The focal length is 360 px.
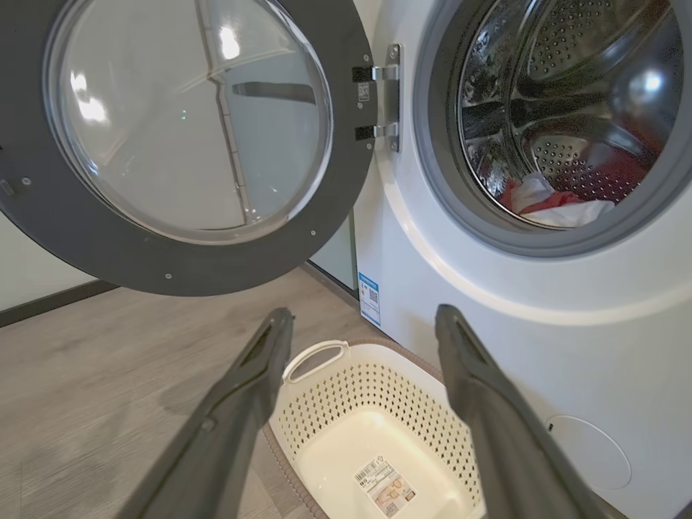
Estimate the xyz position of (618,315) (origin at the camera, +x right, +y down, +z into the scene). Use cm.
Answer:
(28.8, 5.9, 35.2)

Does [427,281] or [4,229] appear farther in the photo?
[4,229]

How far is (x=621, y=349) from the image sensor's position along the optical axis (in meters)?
0.355

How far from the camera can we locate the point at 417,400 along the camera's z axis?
1.748ft

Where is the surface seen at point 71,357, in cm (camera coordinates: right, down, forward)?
(-63.3, 22.7, 81.0)

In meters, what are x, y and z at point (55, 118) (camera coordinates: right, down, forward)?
(-0.281, -0.136, 0.337)

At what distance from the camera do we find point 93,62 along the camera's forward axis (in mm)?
331

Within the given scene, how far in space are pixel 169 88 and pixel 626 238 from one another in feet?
1.633

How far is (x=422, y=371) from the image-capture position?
50.7 cm

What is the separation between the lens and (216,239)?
1.471 ft

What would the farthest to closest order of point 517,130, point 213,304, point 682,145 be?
point 213,304
point 517,130
point 682,145

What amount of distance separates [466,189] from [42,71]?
50.5 centimetres

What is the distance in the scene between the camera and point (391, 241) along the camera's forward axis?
61.5cm

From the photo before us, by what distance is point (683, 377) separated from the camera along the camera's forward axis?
313 millimetres

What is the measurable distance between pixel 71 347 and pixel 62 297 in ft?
0.851

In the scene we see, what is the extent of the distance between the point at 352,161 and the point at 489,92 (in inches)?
13.55

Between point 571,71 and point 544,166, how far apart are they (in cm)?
17.6

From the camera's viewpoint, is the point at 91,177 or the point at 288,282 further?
the point at 288,282

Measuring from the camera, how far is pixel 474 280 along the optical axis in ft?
1.677

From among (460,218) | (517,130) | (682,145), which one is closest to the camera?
(682,145)

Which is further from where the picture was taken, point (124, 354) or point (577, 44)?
point (124, 354)

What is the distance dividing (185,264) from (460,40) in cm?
45.8

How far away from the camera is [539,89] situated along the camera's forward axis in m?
0.634
